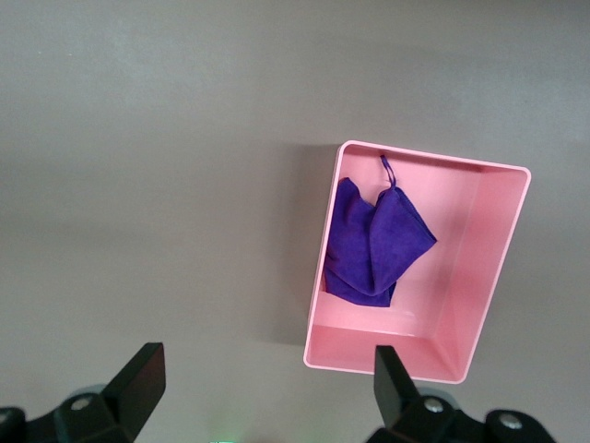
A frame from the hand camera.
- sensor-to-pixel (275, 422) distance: 66 cm
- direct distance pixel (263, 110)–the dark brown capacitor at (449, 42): Dark brown capacitor not visible
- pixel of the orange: No orange in this image
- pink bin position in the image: (479, 277)
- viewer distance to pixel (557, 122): 52 cm
